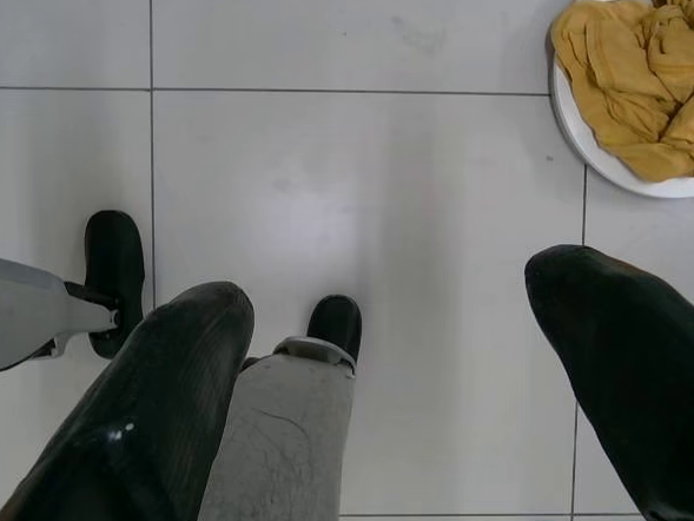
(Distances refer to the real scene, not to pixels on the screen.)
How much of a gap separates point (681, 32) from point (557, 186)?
0.717 ft

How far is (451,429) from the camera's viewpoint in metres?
0.648

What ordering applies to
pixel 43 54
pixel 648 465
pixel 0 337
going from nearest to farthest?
1. pixel 648 465
2. pixel 0 337
3. pixel 43 54

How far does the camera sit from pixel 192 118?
2.045ft

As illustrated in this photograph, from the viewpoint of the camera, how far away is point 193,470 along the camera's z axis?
70mm

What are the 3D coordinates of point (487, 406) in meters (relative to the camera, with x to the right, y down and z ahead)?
(0.191, 0.198, 0.650)

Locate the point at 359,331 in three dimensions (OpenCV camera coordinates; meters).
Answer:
(0.018, 0.095, 0.640)

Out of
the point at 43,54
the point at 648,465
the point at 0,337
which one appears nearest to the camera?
the point at 648,465

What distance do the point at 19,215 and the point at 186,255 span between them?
21.8 centimetres

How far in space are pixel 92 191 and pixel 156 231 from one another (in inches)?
3.79

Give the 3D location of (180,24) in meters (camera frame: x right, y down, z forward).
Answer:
(-0.219, -0.312, 0.620)

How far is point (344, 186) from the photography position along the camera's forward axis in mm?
632

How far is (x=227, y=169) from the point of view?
2.056 feet

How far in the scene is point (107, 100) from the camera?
61.5cm

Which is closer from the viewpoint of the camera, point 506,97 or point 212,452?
point 212,452

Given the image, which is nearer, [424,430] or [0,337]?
[0,337]

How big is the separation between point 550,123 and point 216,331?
2.173ft

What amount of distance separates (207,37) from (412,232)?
37.6 cm

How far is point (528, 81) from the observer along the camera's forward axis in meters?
0.637

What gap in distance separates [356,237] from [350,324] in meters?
0.115

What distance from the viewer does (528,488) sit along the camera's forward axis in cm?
65.3

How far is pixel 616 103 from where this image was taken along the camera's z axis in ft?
1.892

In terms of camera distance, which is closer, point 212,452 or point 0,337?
point 212,452
